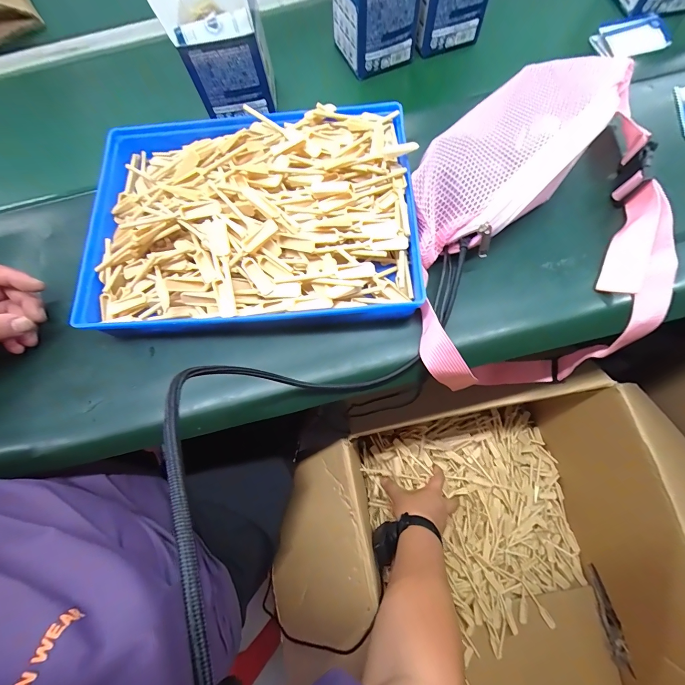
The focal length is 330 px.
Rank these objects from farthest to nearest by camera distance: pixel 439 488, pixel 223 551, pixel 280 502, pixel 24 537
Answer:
pixel 439 488 > pixel 280 502 > pixel 223 551 > pixel 24 537

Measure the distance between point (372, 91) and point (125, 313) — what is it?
41.5cm

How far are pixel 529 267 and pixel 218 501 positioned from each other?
44.4 cm

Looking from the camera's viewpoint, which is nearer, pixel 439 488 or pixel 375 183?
pixel 375 183

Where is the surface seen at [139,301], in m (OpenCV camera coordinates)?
(-0.192, -0.039, 0.309)

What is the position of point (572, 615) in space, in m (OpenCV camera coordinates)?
(0.421, 0.499, 0.598)

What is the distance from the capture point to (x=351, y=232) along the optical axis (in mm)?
299

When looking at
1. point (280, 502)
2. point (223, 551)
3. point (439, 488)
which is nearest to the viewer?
point (223, 551)

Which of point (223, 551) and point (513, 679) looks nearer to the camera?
point (223, 551)

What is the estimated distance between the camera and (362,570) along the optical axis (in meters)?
0.414

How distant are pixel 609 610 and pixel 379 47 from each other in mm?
965

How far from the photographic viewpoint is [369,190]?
318 mm

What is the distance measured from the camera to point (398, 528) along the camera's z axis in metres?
0.488

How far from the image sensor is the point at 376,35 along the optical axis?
37.8 cm

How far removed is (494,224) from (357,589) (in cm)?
44.8

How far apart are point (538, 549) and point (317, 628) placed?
44.9 cm

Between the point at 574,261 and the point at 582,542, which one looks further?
the point at 582,542

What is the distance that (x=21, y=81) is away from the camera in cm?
47.5

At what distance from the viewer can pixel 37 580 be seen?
0.675 feet

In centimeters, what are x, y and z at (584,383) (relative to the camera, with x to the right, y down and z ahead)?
(32.5, 5.6, 43.8)

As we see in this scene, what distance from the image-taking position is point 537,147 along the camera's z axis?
28.7 centimetres

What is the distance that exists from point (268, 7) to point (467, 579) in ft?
3.224

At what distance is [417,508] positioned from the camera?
1.681 ft
